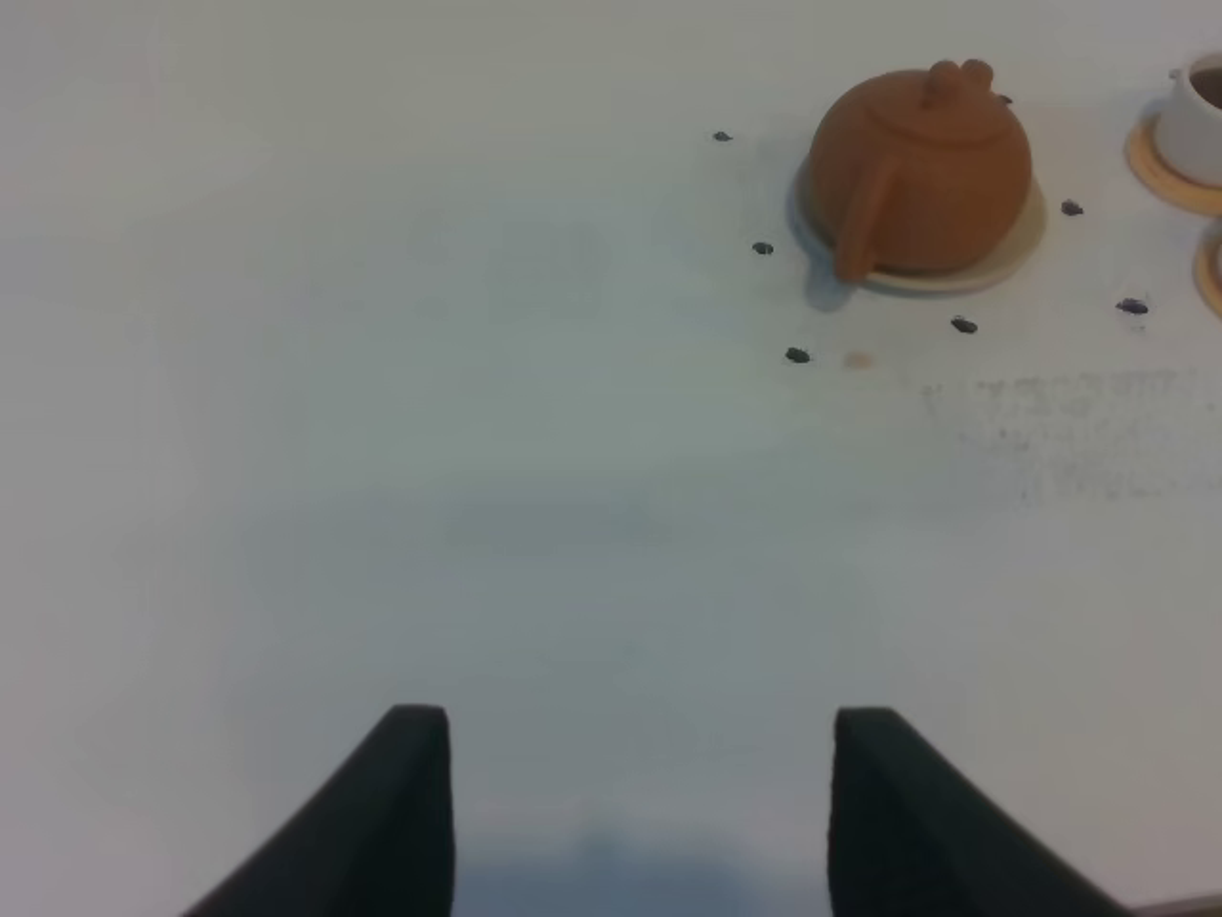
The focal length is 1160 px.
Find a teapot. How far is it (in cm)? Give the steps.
Position in the image: (917, 170)
Edges: (898, 71), (940, 275)
Size in the image = sqrt((940 - 898)^2 + (275 - 71)^2) = 208 px
True size: about 8.1 cm
Depth = focal length * true size / size in the image = 1160 * 8.1 / 208 = 45.2 cm
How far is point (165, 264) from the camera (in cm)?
49.9
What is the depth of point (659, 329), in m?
0.475
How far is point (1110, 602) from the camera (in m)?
0.395
